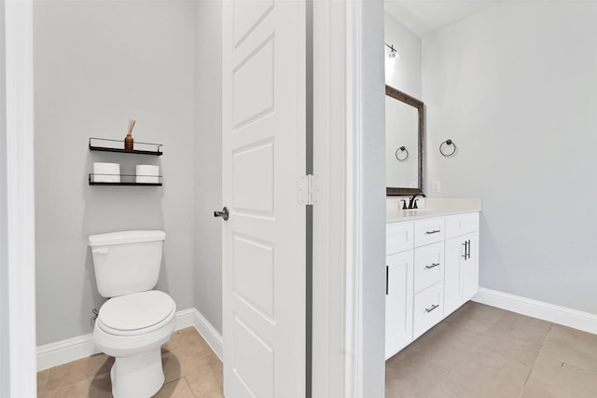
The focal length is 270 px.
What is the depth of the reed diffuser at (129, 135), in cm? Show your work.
Edges: (131, 119), (128, 150)
Physical size: about 20.0 cm
Size in the image = sqrt((131 - 128)^2 + (150 - 119)^2) = 31 px
Depth = focal length * physical size / size in the image = 270 * 20.0 / 31 = 174.2 cm
